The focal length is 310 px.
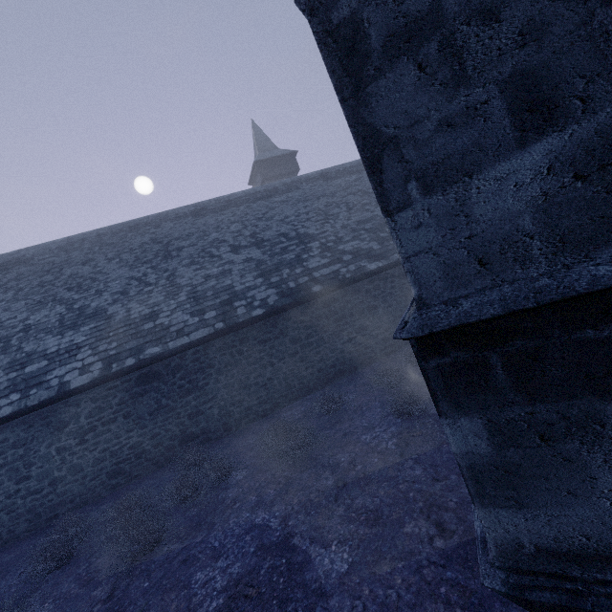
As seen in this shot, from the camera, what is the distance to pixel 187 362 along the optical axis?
8602mm

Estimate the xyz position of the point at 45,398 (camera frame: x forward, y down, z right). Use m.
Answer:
(7.51, 2.26, -6.39)

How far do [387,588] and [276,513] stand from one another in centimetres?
215

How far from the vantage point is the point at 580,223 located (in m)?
1.76

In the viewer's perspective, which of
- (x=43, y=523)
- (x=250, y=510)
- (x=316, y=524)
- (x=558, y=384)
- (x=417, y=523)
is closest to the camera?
(x=558, y=384)

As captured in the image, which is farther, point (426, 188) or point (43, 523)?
point (43, 523)

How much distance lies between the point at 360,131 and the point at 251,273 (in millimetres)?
8669

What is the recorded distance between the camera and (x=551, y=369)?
1.91 m

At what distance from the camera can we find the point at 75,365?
26.9 feet

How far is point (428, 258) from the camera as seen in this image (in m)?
2.18

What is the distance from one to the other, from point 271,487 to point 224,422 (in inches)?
146

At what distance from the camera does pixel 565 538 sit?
2.11 m

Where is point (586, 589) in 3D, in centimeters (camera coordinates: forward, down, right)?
(207, 192, 190)

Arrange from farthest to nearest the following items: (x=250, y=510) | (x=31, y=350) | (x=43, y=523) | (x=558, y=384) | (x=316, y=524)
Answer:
(x=31, y=350) → (x=43, y=523) → (x=250, y=510) → (x=316, y=524) → (x=558, y=384)

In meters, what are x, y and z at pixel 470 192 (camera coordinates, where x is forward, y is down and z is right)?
(1.97, -0.73, 1.06)

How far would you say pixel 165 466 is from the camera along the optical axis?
8.29m

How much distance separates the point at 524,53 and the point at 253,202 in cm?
1461

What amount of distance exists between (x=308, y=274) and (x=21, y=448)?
28.9ft

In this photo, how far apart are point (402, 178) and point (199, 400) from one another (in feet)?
27.1

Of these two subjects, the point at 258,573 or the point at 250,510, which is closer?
the point at 258,573

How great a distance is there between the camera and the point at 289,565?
372 centimetres

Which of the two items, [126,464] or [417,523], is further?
[126,464]

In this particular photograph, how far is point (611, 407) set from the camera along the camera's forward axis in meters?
1.82
